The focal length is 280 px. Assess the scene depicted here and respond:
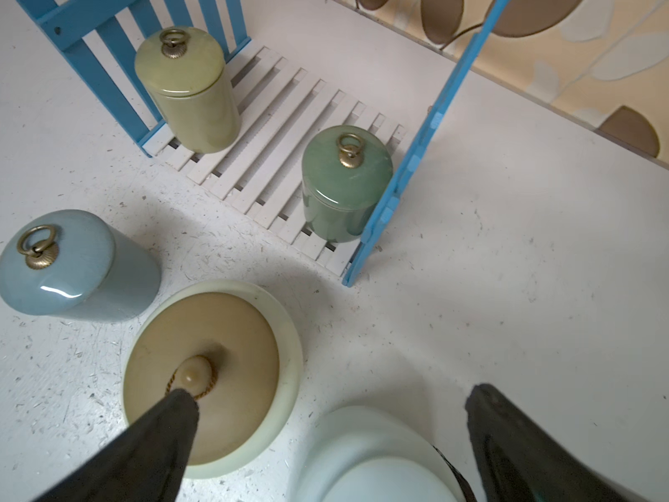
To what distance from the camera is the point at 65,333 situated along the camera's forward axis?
27.3 centimetres

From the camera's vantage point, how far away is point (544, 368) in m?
0.32

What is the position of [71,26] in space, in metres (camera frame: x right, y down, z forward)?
(-0.214, -0.169, 0.219)

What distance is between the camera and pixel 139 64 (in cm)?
24.6

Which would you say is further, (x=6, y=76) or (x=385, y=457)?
(x=6, y=76)

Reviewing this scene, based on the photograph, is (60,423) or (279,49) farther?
(279,49)

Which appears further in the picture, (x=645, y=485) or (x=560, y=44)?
(x=560, y=44)

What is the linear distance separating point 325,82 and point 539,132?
32.2 cm

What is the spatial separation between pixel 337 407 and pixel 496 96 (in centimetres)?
47.0

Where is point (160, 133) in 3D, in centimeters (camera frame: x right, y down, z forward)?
(-20.9, -13.1, 32.9)

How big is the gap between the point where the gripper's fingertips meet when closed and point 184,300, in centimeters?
14.5

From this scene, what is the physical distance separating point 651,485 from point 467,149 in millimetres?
391

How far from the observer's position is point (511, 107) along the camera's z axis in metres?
0.43

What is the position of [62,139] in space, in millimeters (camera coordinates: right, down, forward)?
(-335, -128, 335)

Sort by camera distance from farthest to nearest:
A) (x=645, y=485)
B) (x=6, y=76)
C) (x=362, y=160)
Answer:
1. (x=6, y=76)
2. (x=645, y=485)
3. (x=362, y=160)

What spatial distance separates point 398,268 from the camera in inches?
13.13

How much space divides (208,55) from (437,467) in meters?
0.36

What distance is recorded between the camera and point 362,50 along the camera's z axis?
17.27 inches

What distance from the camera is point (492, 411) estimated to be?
0.278ft

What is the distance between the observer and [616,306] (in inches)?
13.83

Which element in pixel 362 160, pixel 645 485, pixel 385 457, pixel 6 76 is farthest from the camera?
pixel 6 76

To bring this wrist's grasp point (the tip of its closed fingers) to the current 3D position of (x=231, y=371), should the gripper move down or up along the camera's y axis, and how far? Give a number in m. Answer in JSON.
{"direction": "down", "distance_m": 0.025}

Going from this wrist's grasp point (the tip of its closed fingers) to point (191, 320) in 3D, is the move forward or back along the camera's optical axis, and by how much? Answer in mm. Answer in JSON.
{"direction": "forward", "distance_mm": 96}

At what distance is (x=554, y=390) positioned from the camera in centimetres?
31.1

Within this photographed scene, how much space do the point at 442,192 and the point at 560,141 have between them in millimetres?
212

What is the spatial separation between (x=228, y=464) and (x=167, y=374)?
0.219 feet

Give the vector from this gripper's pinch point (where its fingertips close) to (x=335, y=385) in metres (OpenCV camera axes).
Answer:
(0.002, 0.078, 0.192)
